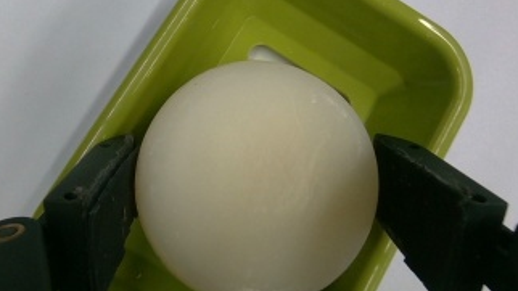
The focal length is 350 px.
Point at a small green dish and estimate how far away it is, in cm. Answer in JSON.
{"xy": [274, 2], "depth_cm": 12.6}
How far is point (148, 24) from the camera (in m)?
0.138
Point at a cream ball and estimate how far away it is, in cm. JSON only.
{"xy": [258, 169], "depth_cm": 7.6}
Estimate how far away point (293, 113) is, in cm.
7.9
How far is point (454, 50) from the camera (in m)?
0.111
